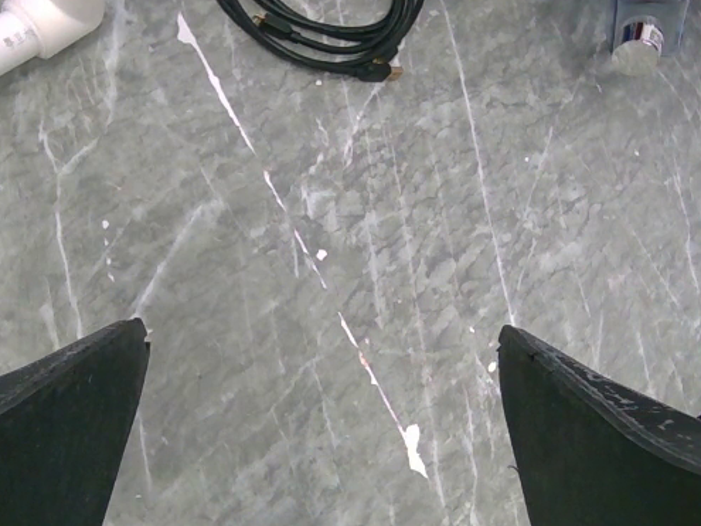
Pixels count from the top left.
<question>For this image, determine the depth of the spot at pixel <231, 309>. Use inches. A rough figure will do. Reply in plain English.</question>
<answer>The z-distance from the camera to the spot at pixel <231, 309> is 14 inches.</answer>
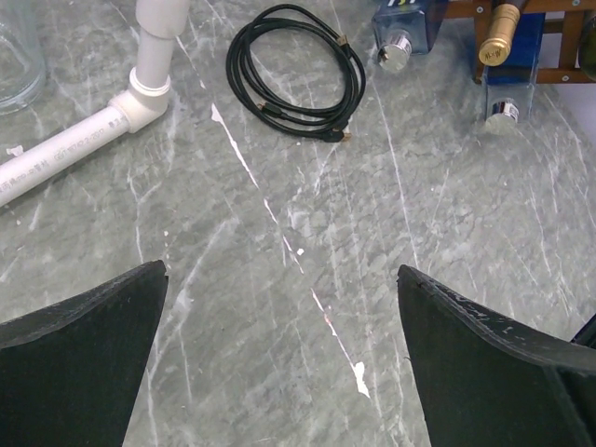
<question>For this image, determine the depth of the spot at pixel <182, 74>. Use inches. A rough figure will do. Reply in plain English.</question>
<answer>The z-distance from the camera to the spot at pixel <182, 74> is 16 inches.</answer>
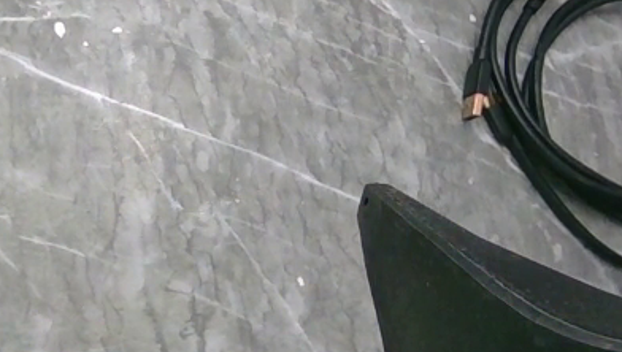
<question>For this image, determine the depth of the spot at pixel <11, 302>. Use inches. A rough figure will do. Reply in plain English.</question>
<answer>The z-distance from the camera to the spot at pixel <11, 302> is 12 inches.</answer>
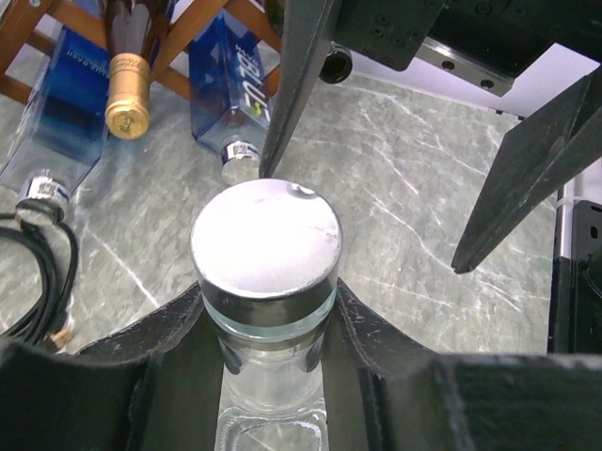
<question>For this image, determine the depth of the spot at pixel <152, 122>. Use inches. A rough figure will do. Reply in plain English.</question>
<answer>The z-distance from the camera to the spot at pixel <152, 122> is 19 inches.</answer>
